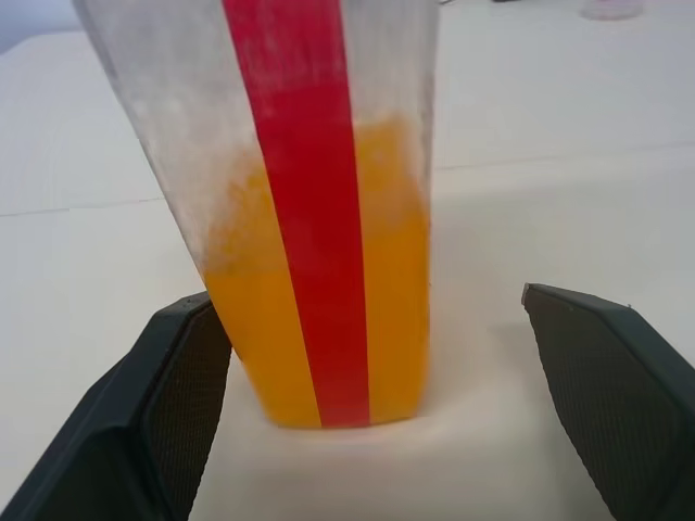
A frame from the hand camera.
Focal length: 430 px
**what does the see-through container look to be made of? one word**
Plastic

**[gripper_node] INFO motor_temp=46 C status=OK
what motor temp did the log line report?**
46 C

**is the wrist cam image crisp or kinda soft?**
It's a bit soft and blurry, with bright, fairly even lighting.

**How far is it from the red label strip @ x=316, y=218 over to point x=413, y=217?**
0.6 inches

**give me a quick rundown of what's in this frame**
A clear container with orange contents in its lower part and a red stripe down its side is near the middle, over a white surface. Dark gripper fingers come in from the left and right, and a small pale object is partly visible at the top right.

